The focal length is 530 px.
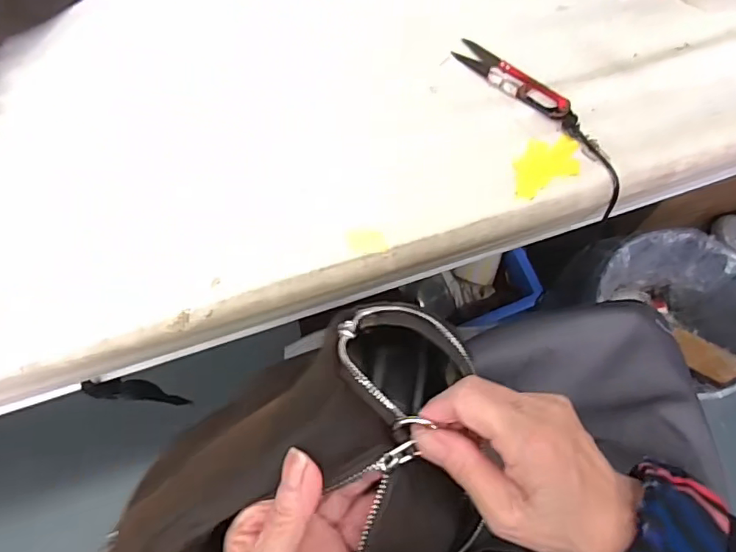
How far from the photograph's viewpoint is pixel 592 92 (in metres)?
0.36

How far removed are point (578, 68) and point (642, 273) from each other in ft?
1.70

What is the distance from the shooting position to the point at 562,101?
0.36m

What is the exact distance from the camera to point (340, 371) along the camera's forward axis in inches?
11.19

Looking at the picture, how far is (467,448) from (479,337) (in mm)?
267

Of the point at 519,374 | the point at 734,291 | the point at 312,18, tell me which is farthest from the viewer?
the point at 734,291

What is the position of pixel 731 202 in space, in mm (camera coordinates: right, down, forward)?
(609, -122, 817)

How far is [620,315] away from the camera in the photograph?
48.1 centimetres

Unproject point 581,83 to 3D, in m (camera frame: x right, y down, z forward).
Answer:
(0.159, -0.142, 0.368)

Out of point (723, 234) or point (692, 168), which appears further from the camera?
point (723, 234)

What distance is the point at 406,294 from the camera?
0.85 m

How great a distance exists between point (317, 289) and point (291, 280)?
0.061 feet

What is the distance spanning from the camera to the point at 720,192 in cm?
81.1

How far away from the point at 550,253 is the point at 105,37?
70.0cm

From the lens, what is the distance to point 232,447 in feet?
0.94

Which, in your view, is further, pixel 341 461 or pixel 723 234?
pixel 723 234

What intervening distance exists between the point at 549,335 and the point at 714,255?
385 millimetres

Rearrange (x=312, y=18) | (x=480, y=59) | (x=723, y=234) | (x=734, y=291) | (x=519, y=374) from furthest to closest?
(x=723, y=234)
(x=734, y=291)
(x=519, y=374)
(x=312, y=18)
(x=480, y=59)

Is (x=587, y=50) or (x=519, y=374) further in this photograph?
(x=519, y=374)

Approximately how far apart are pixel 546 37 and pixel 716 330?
57.4 cm

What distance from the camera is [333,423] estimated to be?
26.0cm

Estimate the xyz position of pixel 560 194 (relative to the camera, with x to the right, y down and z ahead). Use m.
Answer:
(0.133, -0.056, 0.346)

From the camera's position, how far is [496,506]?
24.3 centimetres
